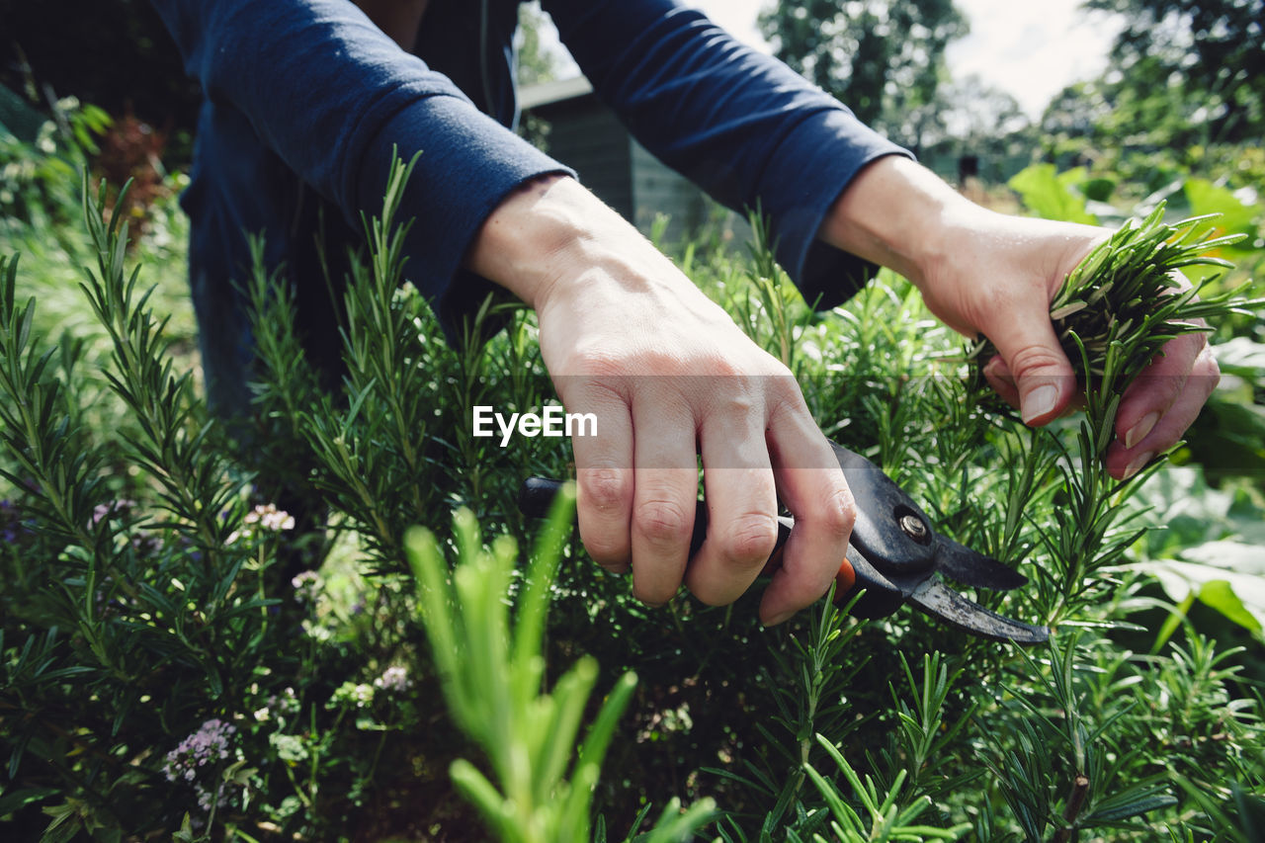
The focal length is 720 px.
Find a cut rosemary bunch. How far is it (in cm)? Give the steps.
Pixel: (1135, 301)
Endpoints: (978, 362), (1243, 235)
Size in pixels = √((1243 − 978)² + (362 − 235)²) = 294 px
Actual size ≈ 10.8 cm
Distance = focal length × actual size ÷ size in pixels = 720 × 10.8 ÷ 294 = 26.4 cm
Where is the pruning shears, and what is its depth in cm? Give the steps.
Pixel: (884, 555)
Endpoints: (523, 483), (1047, 628)
Size in pixels = √((1047 − 523)² + (628 − 483)²) = 544 px
Actual size ≈ 20.1 cm
Distance = focal length × actual size ÷ size in pixels = 720 × 20.1 ÷ 544 = 26.6 cm
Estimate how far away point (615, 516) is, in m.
0.241
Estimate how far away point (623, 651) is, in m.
0.312
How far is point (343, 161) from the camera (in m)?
0.328
